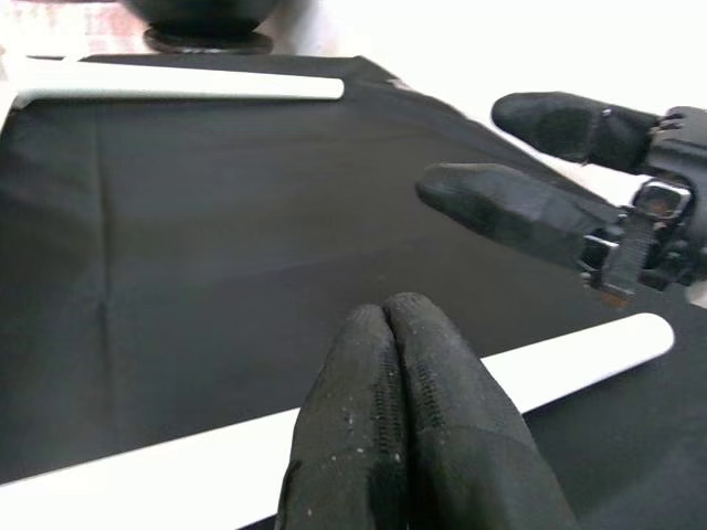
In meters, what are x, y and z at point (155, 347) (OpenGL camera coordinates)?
(-0.128, -0.053, -0.284)

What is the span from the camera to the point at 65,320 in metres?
0.290

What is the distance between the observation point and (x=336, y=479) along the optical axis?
56mm

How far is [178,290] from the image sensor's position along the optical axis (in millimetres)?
327

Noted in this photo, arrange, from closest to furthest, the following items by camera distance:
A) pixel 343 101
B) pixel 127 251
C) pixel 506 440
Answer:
pixel 506 440, pixel 127 251, pixel 343 101

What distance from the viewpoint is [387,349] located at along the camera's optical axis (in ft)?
0.241

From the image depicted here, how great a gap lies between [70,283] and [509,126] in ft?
1.001

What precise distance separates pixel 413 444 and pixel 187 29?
3.494ft

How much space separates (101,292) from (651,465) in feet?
1.236

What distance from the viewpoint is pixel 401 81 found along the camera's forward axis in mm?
864

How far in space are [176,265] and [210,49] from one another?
804 millimetres

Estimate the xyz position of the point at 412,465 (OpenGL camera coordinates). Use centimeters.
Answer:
(0.8, -2.8, -6.2)

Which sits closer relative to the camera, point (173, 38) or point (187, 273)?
point (187, 273)

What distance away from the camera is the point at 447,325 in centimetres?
8.2

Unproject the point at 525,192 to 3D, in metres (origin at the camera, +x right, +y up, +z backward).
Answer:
(0.059, 0.025, -0.159)

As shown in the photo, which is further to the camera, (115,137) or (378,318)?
(115,137)

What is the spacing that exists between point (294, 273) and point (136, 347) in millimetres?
129

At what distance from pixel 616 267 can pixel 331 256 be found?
265 millimetres

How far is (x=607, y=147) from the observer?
19.0cm

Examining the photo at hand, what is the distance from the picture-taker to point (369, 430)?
0.059 meters

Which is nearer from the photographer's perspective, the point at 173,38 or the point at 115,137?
the point at 115,137

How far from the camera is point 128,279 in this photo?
329 mm

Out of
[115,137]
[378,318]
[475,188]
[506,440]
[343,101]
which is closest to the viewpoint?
[506,440]
